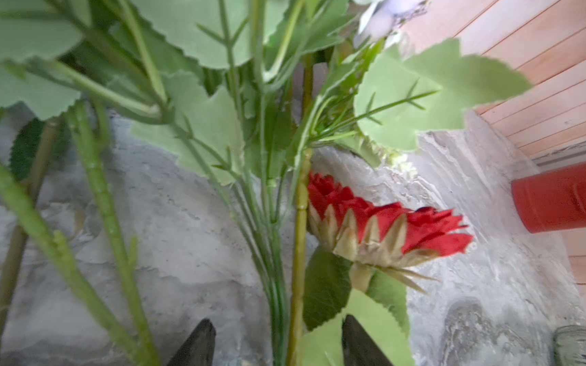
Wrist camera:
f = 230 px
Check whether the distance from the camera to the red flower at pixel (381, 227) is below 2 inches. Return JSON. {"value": false}
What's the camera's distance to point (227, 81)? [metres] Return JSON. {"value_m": 0.079}
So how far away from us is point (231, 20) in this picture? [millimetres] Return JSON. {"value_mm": 68}
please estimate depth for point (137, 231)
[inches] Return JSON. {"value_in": 4.1}
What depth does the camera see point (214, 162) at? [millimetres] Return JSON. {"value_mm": 93}
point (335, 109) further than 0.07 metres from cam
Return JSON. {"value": true}
